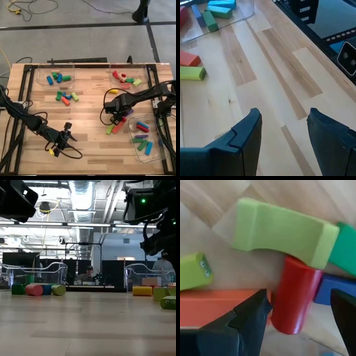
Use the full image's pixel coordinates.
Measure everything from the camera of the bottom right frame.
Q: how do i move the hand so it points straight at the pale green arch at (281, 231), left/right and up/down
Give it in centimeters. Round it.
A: 1 centimetre to the left, 4 centimetres up
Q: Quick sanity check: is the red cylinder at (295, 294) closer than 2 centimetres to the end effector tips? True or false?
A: true
